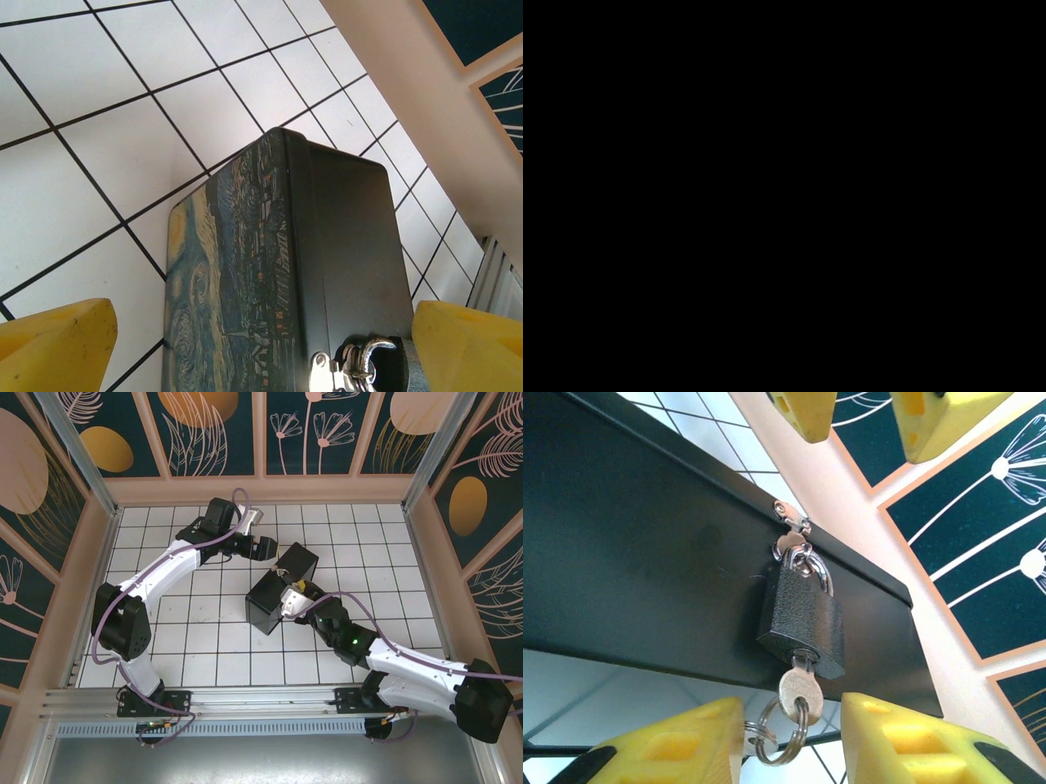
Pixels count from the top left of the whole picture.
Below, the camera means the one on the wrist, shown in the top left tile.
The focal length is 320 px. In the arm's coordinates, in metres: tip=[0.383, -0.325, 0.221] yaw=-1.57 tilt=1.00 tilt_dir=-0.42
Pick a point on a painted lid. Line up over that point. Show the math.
Painted lid: at (236, 270)
Going straight down, the gripper lands at: (122, 328)
Gap right in the picture ≈ 0.034 m
Gap up in the picture ≈ 0.029 m
Picture right, in the arm's axes = (cos(yaw), sin(yaw)) = (cos(-1.57), sin(-1.57)) = (0.001, -1.000)
Picture up, in the arm's axes = (-sin(yaw), cos(yaw)) = (1.000, 0.001)
Move = gap right * picture right + gap up * picture up = 0.034 * (0.001, -1.000) + 0.029 * (1.000, 0.001) = (0.029, -0.034) m
Goal = tip + move = (0.383, -0.325) + (0.029, -0.034) = (0.412, -0.359) m
Length of the move = sqrt(0.029^2 + (-0.034)^2) = 0.045 m
Lined up before moving (within 0.02 m)? 0.045 >= 0.02, so no
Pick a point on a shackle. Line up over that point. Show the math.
Shackle: at (364, 358)
Going straight down, the gripper lands at: (122, 328)
Gap right in the picture ≈ 0.072 m
Gap up in the picture ≈ -0.015 m
Picture right, in the arm's axes = (cos(yaw), sin(yaw)) = (cos(-1.57), sin(-1.57)) = (0.001, -1.000)
Picture up, in the arm's axes = (-sin(yaw), cos(yaw)) = (1.000, 0.001)
Move = gap right * picture right + gap up * picture up = 0.072 * (0.001, -1.000) + (-0.015) * (1.000, 0.001) = (-0.015, -0.072) m
Goal = tip + move = (0.383, -0.325) + (-0.015, -0.072) = (0.368, -0.397) m
Length of the move = sqrt((-0.015)^2 + (-0.072)^2) = 0.074 m
Lined up before moving (within 0.02 m)? 0.074 >= 0.02, so no
